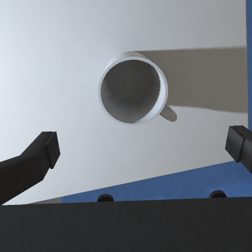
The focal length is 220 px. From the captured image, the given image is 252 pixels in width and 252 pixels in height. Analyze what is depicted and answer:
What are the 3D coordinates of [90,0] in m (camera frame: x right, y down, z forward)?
(-0.047, -0.167, 0.288)

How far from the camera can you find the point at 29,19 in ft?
0.97

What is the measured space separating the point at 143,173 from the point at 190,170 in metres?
1.18

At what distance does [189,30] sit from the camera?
0.30m

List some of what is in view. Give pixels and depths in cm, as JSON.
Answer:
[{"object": "mug", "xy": [134, 90], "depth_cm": 33.1}]

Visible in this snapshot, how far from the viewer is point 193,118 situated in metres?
0.35

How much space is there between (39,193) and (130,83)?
10.48 inches

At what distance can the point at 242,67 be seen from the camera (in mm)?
326

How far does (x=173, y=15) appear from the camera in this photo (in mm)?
297

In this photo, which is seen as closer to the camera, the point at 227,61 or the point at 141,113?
the point at 141,113

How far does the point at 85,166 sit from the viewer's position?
384mm

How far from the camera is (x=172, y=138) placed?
36.8 centimetres

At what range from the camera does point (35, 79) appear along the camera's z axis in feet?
1.07

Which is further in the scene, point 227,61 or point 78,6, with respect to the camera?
point 227,61

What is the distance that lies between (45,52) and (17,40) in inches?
1.58

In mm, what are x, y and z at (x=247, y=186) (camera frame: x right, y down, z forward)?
(870, 429, 1536)

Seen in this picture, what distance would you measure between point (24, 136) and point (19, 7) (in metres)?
0.19
